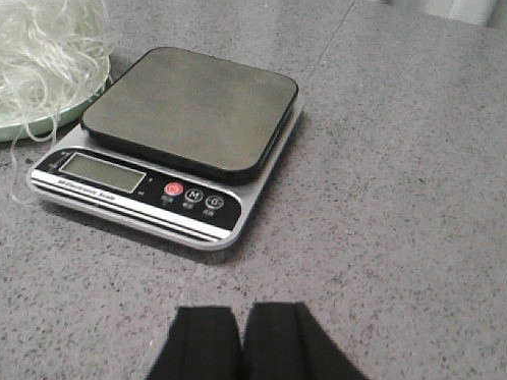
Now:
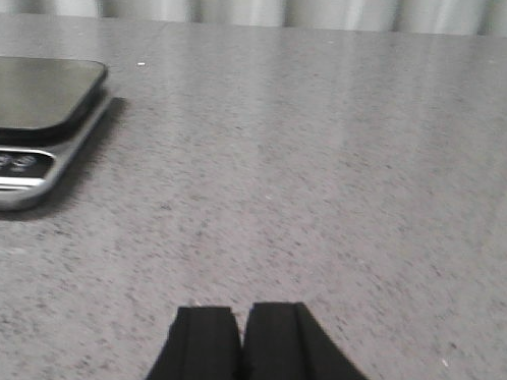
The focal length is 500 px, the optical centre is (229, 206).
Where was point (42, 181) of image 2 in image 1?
[228, 234]
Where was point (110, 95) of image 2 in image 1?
[295, 114]
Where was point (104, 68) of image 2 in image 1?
[295, 87]
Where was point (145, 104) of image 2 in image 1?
[324, 125]
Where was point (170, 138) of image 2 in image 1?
[348, 180]
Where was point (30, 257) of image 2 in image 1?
hidden
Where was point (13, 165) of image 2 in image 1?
[204, 206]
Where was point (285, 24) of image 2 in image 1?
[488, 22]
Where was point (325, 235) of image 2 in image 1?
[503, 365]
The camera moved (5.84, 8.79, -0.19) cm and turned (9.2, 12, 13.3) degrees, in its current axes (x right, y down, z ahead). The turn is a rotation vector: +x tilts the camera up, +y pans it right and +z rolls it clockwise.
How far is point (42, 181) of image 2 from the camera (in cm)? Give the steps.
Match in image 1: (228, 234)
Lens distortion: small
Corrected for the turn = (228, 234) rotated by (-9.2, -12, -13.3) degrees = (138, 329)
Shift in y = 329 − 181 = 148 px
Pixels from centre = 329 − 206 = 123 px
Depth = (focal length × move down − pixels from centre × move ahead) ÷ shift = (500 × 8.79 − 123 × (-0.19)) ÷ 148 = (4395 − (-23.37)) ÷ 148 = 4418.37 ÷ 148 = 29.9 cm
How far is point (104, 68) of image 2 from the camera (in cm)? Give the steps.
Match in image 1: (295, 87)
Lens distortion: small
Corrected for the turn = (295, 87) rotated by (-9.2, -12, -13.3) degrees = (171, 169)
Shift in y = 169 − 68 = 101 px
Pixels from centre = 169 − 206 = -37 px
Depth = (focal length × move down − pixels from centre × move ahead) ÷ shift = (500 × 8.79 − (-37) × (-0.19)) ÷ 101 = (4395 − 7.03) ÷ 101 = 4387.97 ÷ 101 = 43.4 cm
